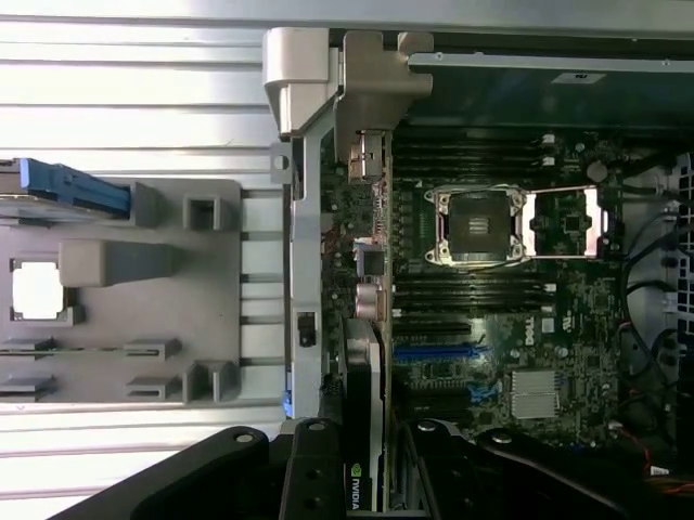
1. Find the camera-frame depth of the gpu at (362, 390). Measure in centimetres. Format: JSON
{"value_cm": 13}
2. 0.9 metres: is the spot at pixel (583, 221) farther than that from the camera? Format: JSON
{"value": false}
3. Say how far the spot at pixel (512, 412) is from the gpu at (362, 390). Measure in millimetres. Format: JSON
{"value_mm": 323}
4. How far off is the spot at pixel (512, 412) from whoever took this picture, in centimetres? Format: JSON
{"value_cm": 40}
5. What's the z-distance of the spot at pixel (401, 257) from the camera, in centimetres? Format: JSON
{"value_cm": 39}
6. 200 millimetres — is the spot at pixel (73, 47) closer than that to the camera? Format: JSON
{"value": false}
